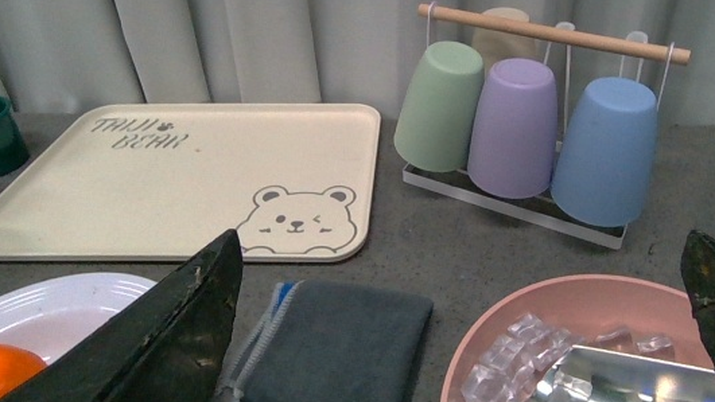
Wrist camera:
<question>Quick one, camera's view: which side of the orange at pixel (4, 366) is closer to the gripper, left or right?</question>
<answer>right</answer>
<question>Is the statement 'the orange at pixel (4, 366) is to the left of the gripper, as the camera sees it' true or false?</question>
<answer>true</answer>
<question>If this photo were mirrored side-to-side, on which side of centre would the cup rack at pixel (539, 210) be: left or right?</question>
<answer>left</answer>
